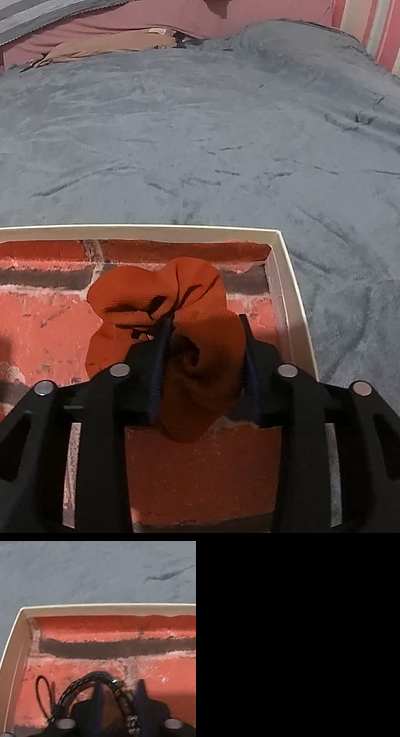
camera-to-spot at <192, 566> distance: 9.3 inches.
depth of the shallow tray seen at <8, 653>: 5.9 inches.
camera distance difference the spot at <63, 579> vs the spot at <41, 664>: 2.7 inches.
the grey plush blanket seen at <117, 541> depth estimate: 11.1 inches.
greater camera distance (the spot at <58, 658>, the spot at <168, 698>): The spot at <58, 658>.
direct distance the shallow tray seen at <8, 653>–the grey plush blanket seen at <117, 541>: 9.1 inches.
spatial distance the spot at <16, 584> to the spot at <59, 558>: 2.8 inches.
